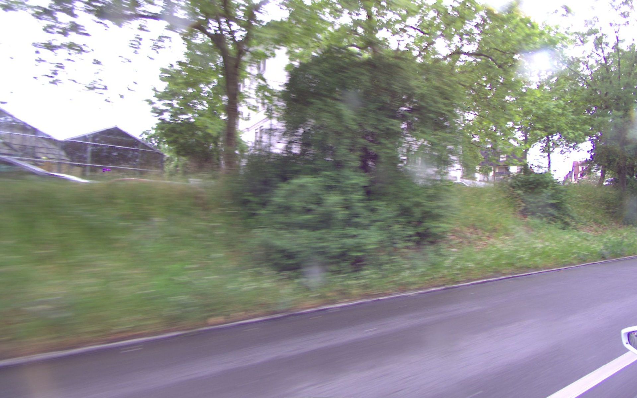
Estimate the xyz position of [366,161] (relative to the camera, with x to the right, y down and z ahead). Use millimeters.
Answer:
(1329, -1121, 9612)

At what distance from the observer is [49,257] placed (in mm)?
5393

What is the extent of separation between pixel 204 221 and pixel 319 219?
2.62 metres

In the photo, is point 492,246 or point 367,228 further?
point 492,246

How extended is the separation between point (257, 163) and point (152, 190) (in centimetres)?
266

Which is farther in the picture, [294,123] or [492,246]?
[492,246]

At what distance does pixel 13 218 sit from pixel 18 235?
1.71ft

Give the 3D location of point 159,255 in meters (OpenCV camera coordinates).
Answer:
(-2.93, 0.95, 5.93)

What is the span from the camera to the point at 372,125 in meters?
8.05

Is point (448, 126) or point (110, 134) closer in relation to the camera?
point (448, 126)

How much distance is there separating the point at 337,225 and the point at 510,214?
10584 millimetres

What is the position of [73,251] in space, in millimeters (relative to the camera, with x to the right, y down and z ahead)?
(-4202, 813, 5546)

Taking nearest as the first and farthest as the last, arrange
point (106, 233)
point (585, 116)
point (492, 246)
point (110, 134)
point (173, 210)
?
1. point (106, 233)
2. point (173, 210)
3. point (492, 246)
4. point (585, 116)
5. point (110, 134)

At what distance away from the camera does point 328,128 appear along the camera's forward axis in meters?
7.23

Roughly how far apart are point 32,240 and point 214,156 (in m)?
19.3

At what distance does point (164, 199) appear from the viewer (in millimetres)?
7790

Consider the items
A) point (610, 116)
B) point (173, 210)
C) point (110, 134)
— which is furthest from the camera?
point (110, 134)

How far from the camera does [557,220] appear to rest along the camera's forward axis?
1391 centimetres

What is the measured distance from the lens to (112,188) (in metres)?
7.36

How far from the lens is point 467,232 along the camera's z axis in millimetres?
11308

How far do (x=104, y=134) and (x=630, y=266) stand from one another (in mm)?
29006

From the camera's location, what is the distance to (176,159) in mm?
31497

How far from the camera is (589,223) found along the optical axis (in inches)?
647
